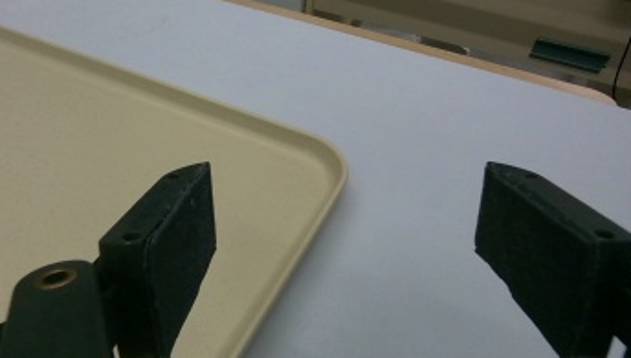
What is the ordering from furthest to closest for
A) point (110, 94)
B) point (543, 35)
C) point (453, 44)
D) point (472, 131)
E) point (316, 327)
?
point (453, 44) → point (543, 35) → point (472, 131) → point (110, 94) → point (316, 327)

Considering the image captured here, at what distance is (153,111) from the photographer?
0.252 m

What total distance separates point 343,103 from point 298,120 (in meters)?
0.046

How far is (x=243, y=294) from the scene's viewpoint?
158mm

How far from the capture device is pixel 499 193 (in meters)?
0.093

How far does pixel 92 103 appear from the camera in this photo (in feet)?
0.817

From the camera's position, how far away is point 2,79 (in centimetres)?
25.8

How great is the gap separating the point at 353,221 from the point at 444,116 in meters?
0.145

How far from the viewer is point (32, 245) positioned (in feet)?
0.537

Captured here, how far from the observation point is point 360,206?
0.689ft

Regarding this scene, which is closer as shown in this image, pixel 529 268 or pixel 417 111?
pixel 529 268

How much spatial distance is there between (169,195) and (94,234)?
11.2 centimetres

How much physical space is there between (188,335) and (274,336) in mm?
31

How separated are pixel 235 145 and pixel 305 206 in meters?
0.063

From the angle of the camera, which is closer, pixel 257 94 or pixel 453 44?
pixel 257 94

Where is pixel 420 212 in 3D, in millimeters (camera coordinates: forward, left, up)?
(212, -56, -17)

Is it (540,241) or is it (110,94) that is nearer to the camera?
(540,241)

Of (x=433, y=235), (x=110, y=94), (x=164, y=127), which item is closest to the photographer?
(x=433, y=235)

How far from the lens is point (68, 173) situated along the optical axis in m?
0.199

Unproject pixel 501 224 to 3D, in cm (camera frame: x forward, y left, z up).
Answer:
(9.3, -4.3, -1.1)

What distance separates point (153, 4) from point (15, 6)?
0.407 ft

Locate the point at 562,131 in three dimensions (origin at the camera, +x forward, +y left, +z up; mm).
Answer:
(305, -190, 37)

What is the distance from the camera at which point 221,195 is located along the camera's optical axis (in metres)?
0.200
